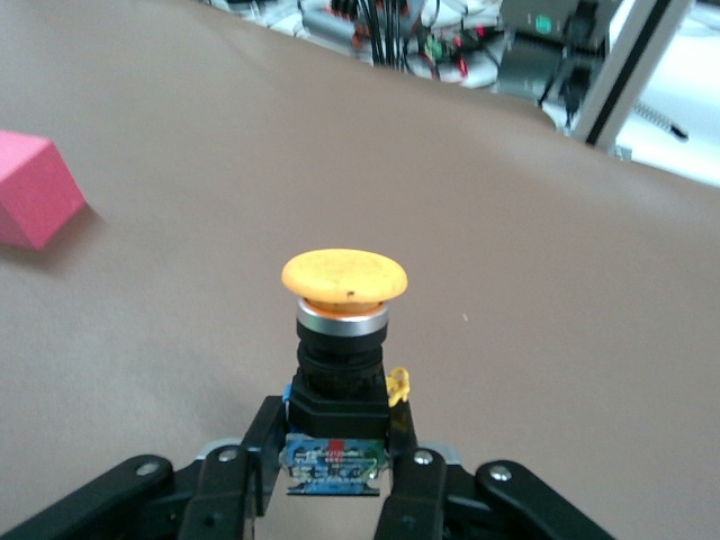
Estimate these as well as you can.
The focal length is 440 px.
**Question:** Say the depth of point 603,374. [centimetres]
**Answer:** 28.0 cm

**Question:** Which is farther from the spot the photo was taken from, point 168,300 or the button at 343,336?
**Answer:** point 168,300

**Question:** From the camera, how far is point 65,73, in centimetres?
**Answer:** 49.9 cm

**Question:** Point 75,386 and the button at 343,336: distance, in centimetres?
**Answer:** 21.8 cm

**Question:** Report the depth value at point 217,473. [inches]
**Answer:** 4.3 in

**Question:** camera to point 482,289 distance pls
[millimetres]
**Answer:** 320 mm

